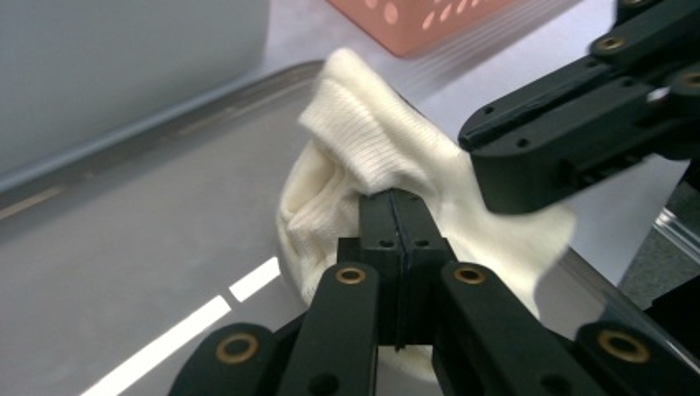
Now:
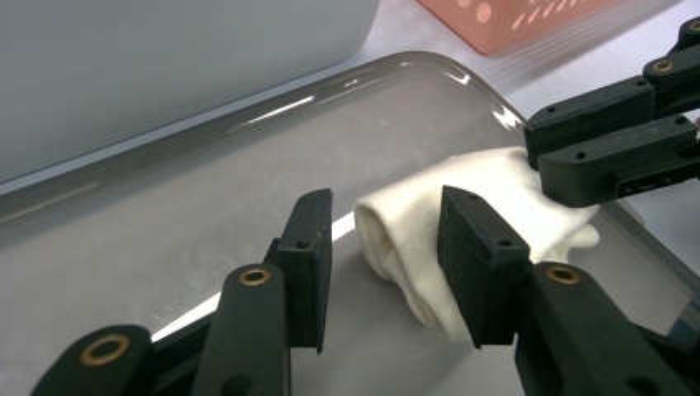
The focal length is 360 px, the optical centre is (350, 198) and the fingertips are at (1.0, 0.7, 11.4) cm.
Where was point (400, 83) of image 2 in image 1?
[304, 95]
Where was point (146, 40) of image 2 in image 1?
out of view
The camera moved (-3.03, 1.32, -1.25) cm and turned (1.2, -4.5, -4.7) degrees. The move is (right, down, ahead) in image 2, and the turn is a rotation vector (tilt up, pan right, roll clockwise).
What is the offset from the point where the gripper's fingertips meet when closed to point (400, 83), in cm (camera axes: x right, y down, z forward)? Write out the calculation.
Match in image 1: (304, 95)
Lens distortion: small
Corrected for the turn = (304, 95) rotated by (-1.2, 4.5, 4.7) degrees = (341, 101)
Parallax in x = 341 − 400 = -59 px
Pixels from centre = 341 − 350 = -9 px
Depth = (focal length × move right − pixels from centre × move ahead) ÷ parallax = (360 × (-3.03) − (-9) × (-1.25)) ÷ (-59) = (-1090.8 − 11.25) ÷ (-59) = -1102.05 ÷ (-59) = 18.7 cm
Right of the camera = (x − centre x) × depth ÷ focal length = (400 − 350) × 18.7 ÷ 360 = 2.6 cm
Down from the camera = (y − centre y) × depth ÷ focal length = (83 − 198) × 18.7 ÷ 360 = -6.0 cm
From the fingertips = (right, down, depth) − fingertips = (2.6, -6.0, 18.7) − (1.0, 0.7, 11.4) = (1.6, -6.7, 7.3) cm
Would closing now pinch that exact spot? no
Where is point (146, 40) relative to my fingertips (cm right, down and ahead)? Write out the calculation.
Match in image 1: out of view, so can't triangulate
Estimated depth ≈ 11.0 cm
Right of the camera = (x − centre x) × depth ÷ focal length = (146 − 350) × 11.0 ÷ 360 = -6.2 cm
Down from the camera = (y − centre y) × depth ÷ focal length = (40 − 198) × 11.0 ÷ 360 = -4.8 cm
From the fingertips = (right, down, depth) − fingertips = (-6.2, -4.8, 11.0) − (1.0, 0.7, 11.4) = (-7.2, -5.5, -0.4) cm
Would closing now pinch that exact spot? no
